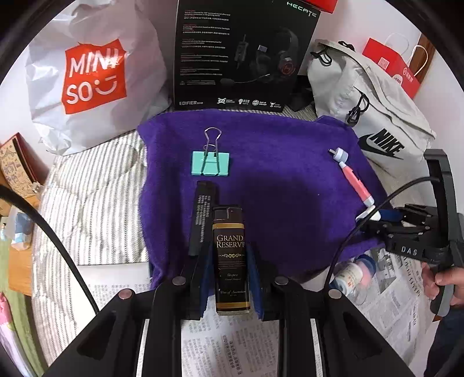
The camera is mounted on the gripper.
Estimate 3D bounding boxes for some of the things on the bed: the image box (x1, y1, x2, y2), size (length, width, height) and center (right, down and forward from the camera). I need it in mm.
teal binder clip: [191, 127, 229, 176]; [49, 42, 24]; [-26, -36, 213] mm

